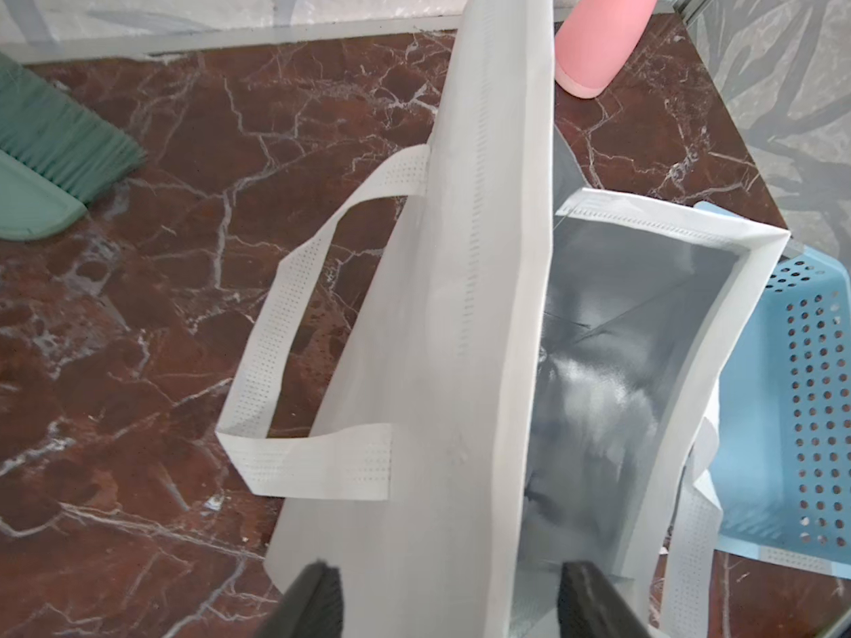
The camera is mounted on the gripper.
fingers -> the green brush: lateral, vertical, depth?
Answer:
left by 32.5 cm / up by 4.2 cm / forward by 28.9 cm
